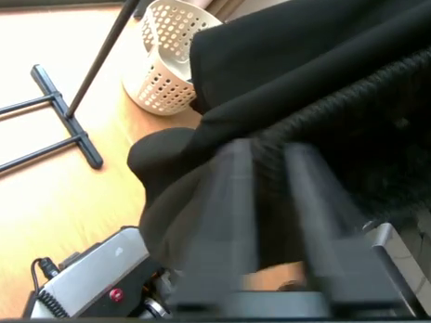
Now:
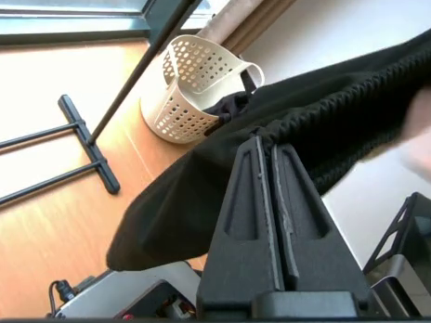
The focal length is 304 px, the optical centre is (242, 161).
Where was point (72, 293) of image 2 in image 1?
[56, 270]
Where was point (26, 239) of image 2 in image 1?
[6, 216]
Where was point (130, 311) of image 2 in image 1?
[117, 286]
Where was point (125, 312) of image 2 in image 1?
[112, 287]
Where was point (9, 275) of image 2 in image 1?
out of view
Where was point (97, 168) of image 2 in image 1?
[78, 142]
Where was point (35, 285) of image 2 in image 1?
[18, 263]
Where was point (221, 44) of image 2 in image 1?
[205, 8]
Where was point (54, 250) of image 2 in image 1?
[37, 227]
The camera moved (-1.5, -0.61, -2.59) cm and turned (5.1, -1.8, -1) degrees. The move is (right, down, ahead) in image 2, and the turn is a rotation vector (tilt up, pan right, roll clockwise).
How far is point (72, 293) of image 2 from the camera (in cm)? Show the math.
In image 1: (56, 270)
Lens distortion: small
With the camera's turn undone = (56, 270) rotated by (-5.1, 1.8, 1) degrees = (60, 296)
Parallax in x = 60 - 72 = -12 px
Pixels from centre = 60 - 242 = -182 px
Depth = (focal length · move right - pixels from centre · move ahead) / parallax = (304 · (-1.5) - (-182) · (-2.59)) / (-12) = (-456 - 471.38) / (-12) = -927.38 / (-12) = 77.3 cm
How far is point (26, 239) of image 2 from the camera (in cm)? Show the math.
In image 1: (6, 216)
Lens distortion: small
With the camera's turn undone = (6, 216) rotated by (-5.1, 1.8, 1) degrees = (15, 239)
Parallax in x = 15 - 26 = -11 px
Pixels from centre = 15 - 242 = -227 px
Depth = (focal length · move right - pixels from centre · move ahead) / parallax = (304 · (-1.5) - (-227) · (-2.59)) / (-11) = (-456 - 587.93) / (-11) = -1043.93 / (-11) = 94.9 cm
